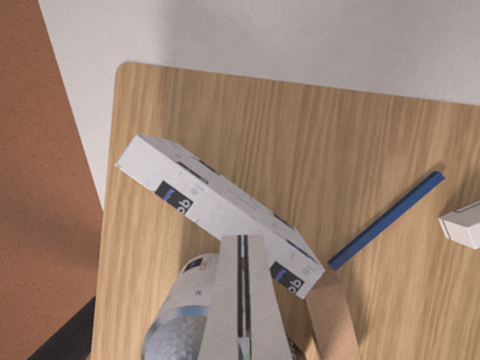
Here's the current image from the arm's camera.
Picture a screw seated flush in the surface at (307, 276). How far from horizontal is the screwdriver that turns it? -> about 90°
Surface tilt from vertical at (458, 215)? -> about 0°
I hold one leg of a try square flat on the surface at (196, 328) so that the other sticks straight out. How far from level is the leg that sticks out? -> about 90°
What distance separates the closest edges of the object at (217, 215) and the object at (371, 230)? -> about 4.6 cm
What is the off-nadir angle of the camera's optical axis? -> about 5°
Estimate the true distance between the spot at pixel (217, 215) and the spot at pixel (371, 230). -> about 17.6 cm
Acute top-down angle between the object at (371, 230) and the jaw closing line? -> about 41°
